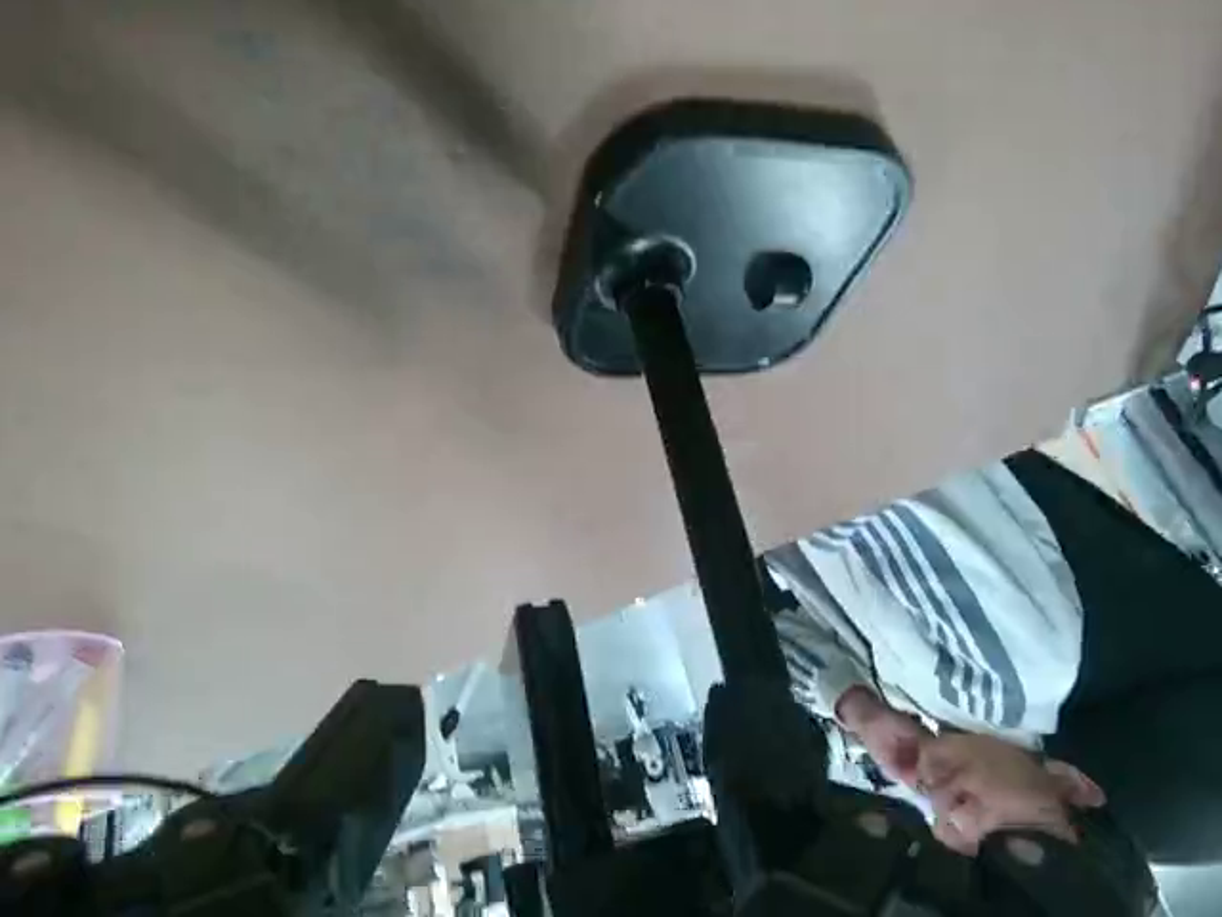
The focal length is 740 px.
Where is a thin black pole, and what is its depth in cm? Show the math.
Location: (718, 543)
Edges: (676, 490), (727, 475)
Size in pixels = √((727 - 676)² + (490 - 475)²) = 53 px
Actual size ≈ 1.7 cm
Distance from the camera = focal length × actual size / size in pixels = 740 × 1.7 / 53 = 23.7 cm
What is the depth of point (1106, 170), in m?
0.314
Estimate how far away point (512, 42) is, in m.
0.202
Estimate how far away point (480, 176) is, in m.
0.238
